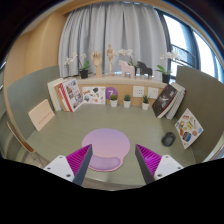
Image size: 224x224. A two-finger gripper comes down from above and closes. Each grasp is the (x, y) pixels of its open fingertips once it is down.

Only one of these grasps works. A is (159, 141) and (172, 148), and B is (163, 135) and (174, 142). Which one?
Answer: B

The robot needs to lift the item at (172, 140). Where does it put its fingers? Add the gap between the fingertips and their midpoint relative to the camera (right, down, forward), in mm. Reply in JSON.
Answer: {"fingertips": [[162, 135], [174, 144]], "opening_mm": 86, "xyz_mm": [297, 148, 372]}

